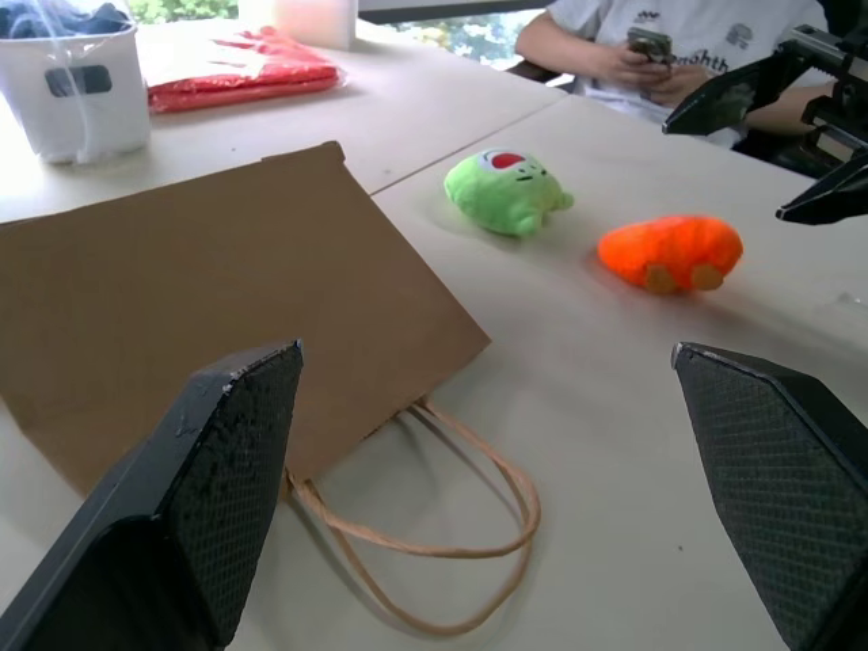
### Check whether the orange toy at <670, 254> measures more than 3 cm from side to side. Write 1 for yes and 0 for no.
1

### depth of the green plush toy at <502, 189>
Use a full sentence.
The camera sees the green plush toy at <502, 189> at a depth of 39.9 cm.

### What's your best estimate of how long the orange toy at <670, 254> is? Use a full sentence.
A ruler laid along the orange toy at <670, 254> would read about 9.5 cm.

